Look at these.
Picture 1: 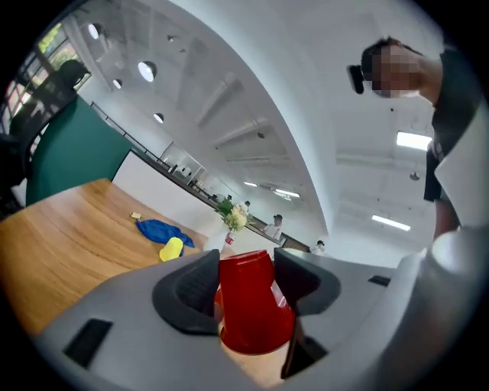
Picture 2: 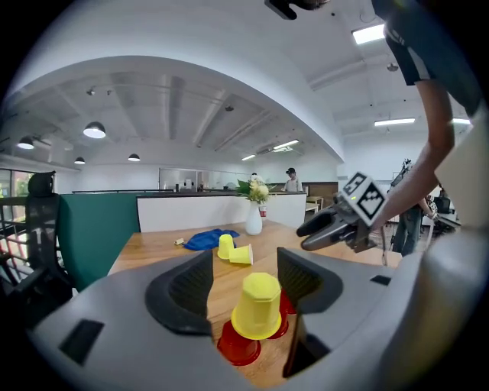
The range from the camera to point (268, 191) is 0.6 meters.
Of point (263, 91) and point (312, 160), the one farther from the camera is point (312, 160).
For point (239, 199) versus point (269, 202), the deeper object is point (269, 202).
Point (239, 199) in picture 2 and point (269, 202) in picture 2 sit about 0.3 meters from each other.
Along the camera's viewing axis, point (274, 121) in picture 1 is 1.2 meters out.
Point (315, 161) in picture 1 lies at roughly 1.7 meters from the camera.
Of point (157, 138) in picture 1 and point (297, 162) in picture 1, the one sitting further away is point (157, 138) in picture 1.
